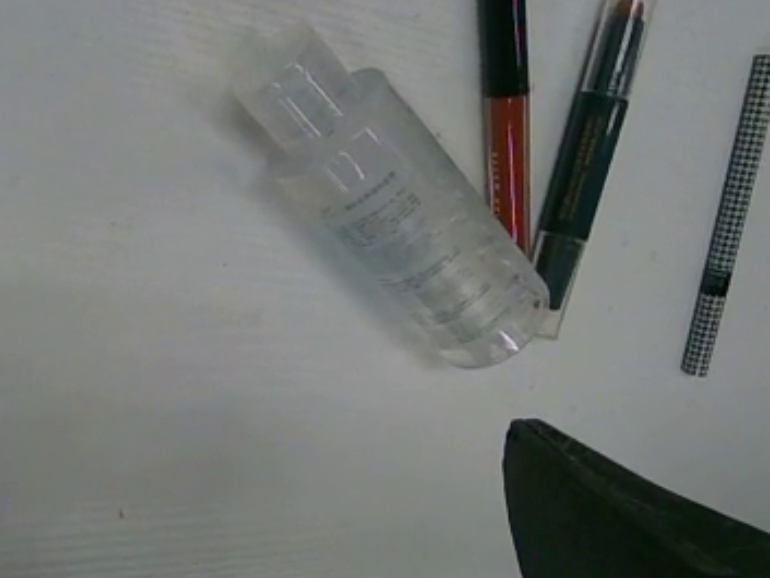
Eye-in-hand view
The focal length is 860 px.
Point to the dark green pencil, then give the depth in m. [594, 149], 0.28m
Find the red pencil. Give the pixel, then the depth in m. [504, 103], 0.27m
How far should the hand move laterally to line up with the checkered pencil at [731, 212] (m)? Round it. Looks like 0.19m right.
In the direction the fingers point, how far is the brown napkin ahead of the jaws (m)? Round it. I can't spot any brown napkin.
